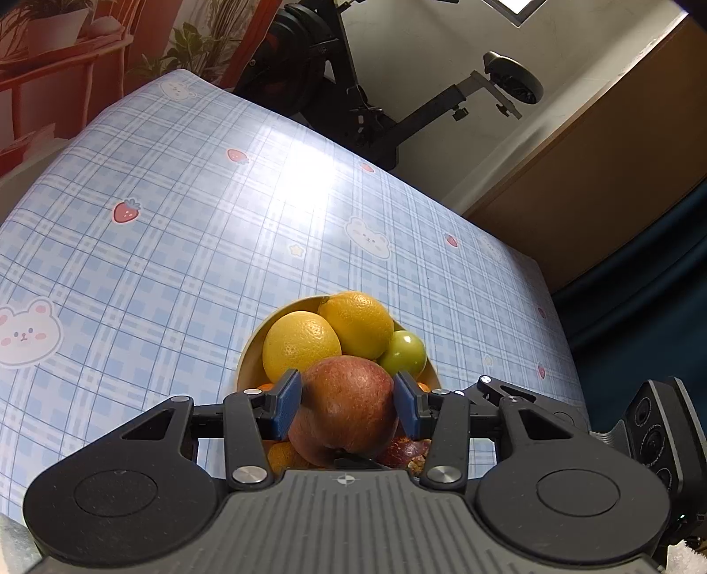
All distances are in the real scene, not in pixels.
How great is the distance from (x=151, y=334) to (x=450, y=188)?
136.2cm

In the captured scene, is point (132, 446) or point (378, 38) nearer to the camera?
point (132, 446)

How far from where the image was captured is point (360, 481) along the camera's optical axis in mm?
59

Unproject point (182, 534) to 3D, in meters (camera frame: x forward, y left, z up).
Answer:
(0.040, 0.028, -0.040)

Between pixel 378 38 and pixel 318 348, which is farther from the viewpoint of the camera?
pixel 378 38

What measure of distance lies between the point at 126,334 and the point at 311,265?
18.9cm

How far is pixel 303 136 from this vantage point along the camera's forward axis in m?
0.453

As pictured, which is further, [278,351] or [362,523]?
[278,351]

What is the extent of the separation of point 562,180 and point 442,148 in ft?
2.422

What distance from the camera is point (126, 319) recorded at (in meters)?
0.205

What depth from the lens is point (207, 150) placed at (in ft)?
1.086

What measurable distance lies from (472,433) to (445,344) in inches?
11.63

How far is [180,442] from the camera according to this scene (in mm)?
67

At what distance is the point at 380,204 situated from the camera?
1.505 feet

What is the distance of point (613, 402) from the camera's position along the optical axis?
49.8 centimetres

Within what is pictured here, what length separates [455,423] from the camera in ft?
0.270

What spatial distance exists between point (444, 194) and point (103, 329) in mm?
1400

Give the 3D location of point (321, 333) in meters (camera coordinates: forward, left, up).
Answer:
(0.224, 0.016, -0.023)

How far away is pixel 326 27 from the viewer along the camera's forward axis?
2.674ft

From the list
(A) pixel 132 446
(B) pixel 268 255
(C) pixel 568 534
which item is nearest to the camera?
(C) pixel 568 534

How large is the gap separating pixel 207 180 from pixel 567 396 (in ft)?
2.176

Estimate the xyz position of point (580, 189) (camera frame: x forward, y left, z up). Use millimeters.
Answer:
(580, -531, 250)

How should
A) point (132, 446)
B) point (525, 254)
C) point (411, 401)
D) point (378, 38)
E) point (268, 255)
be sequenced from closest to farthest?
point (132, 446)
point (411, 401)
point (268, 255)
point (525, 254)
point (378, 38)
